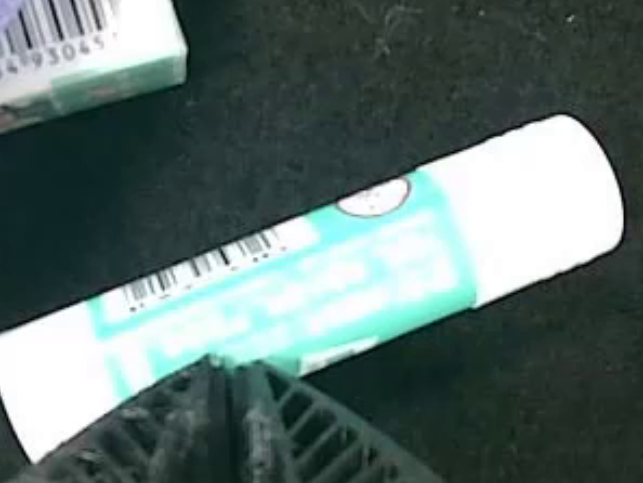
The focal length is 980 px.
What's the distance from my viewpoint to the surface at (310, 53)?
=> 163 mm
Say whether the surface at (226, 325) is located less than 240 mm from the camera that shot this. Reply YES or NO.
=> YES
Estimate the distance between the camera and the surface at (40, 289).
=> 158 mm
How far into the scene is the surface at (29, 304), counting from the camera?
=> 158 mm
The surface at (68, 200) and the surface at (310, 53): distance?
=> 47 mm
Tell me if the surface at (609, 356) is beyond 70 mm from the camera. Reply YES or NO.
=> YES
Estimate the distance between the camera and the surface at (483, 423).
=> 168 mm
